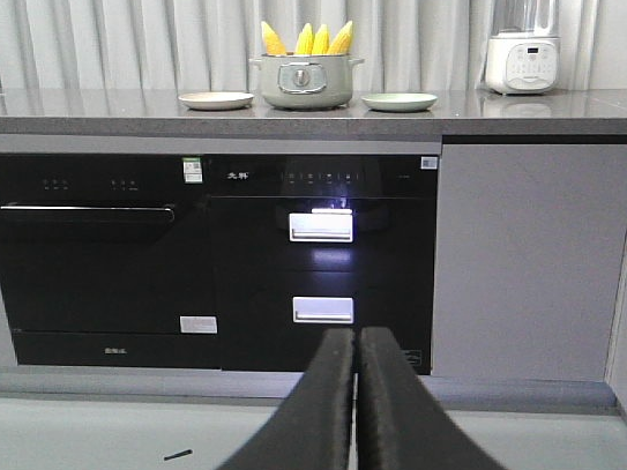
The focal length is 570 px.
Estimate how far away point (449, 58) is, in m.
1.881
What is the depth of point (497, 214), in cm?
141.6
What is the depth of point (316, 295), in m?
1.529
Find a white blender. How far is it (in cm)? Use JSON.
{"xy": [522, 66], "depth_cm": 169.3}
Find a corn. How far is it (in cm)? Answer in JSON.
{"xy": [342, 40], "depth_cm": 148.4}
